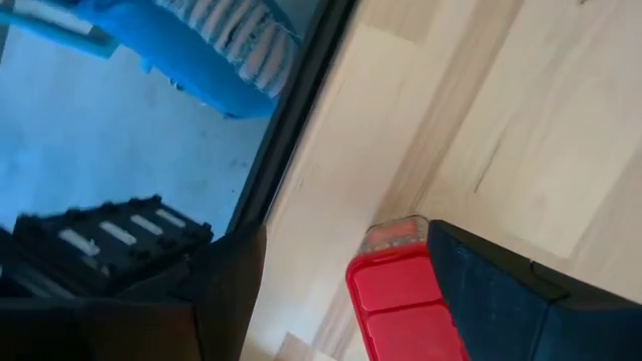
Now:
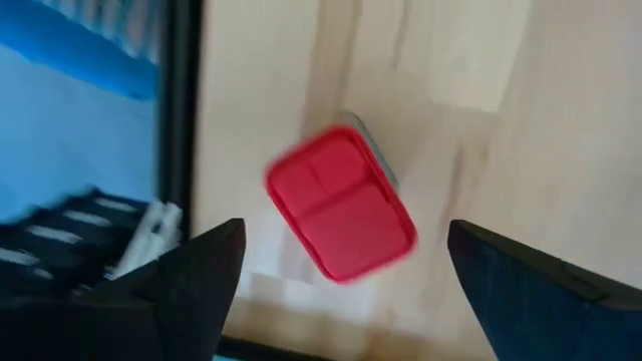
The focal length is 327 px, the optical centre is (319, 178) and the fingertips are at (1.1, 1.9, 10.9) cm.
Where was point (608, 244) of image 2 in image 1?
out of view
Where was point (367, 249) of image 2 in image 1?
out of view
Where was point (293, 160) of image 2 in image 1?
[379, 262]
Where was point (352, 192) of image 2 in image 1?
[424, 306]
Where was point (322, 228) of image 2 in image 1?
[386, 328]
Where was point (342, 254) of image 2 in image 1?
[397, 357]
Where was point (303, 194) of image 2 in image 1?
[379, 294]
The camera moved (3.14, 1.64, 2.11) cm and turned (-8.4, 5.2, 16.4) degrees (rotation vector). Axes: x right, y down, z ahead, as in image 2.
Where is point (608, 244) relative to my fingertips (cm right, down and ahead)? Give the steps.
In image 1: out of view, so can't triangulate
Depth by eye ≈ 20.8 cm
Right of the camera ≈ 18.6 cm
Down from the camera ≈ 4.2 cm
From the fingertips = (right, down, depth) − fingertips = (18.6, 4.2, 20.8) − (1.1, 1.9, 10.9) = (17.5, 2.3, 9.9) cm
Between the fingers? no
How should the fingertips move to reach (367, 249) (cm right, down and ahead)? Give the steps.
In image 1: out of view, so can't triangulate
Depth by eye ≈ 14.1 cm
Right of the camera = (x − centre x) × depth ÷ focal length = (367 − 319) × 14.1 ÷ 327 = 2.1 cm
Down from the camera = (y − centre y) × depth ÷ focal length = (249 − 178) × 14.1 ÷ 327 = 3.1 cm
From the fingertips = (right, down, depth) − fingertips = (2.1, 3.1, 14.1) − (1.1, 1.9, 10.9) = (1.0, 1.2, 3.2) cm
Between the fingers? no
